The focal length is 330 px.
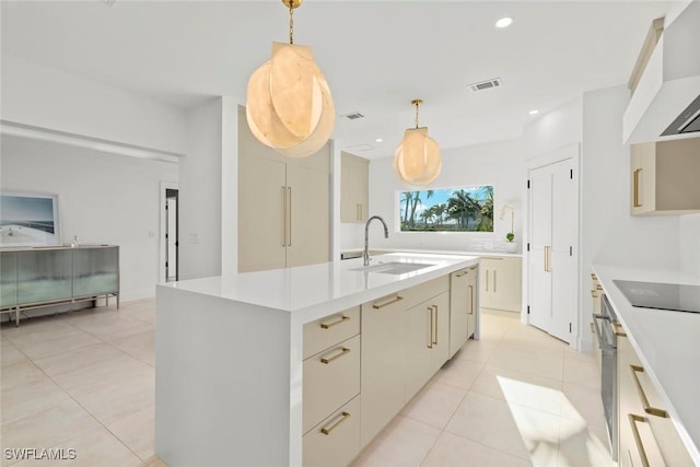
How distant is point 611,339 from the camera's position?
4.90 ft

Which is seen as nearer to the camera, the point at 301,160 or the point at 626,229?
the point at 626,229

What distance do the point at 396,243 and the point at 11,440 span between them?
5.45 m

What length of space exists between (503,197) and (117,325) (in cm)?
579

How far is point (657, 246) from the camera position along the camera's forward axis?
2.84 m

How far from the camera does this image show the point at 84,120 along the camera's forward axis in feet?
9.86

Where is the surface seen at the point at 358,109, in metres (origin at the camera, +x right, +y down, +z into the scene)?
(0.10, -1.45, 3.83)

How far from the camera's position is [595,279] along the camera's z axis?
104 inches

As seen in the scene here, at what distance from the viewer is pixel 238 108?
142 inches

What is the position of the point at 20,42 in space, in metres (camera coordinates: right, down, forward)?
(-2.46, -1.43, 2.43)

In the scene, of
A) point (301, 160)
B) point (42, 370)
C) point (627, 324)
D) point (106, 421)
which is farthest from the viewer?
point (301, 160)

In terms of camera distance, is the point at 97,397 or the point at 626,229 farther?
the point at 626,229

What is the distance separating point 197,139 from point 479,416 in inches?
148

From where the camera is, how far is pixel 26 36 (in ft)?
7.77

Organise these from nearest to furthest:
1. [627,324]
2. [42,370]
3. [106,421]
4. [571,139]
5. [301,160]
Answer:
[627,324], [106,421], [42,370], [571,139], [301,160]

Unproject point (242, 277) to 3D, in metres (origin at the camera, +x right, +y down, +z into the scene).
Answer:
(-0.63, 0.26, 1.91)

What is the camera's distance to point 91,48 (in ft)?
8.29

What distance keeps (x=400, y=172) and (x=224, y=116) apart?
194 centimetres

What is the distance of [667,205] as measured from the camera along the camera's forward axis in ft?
7.00

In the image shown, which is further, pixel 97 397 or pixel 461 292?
pixel 461 292

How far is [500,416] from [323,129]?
209cm

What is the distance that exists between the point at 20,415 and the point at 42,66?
107 inches

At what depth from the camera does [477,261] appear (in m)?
3.50
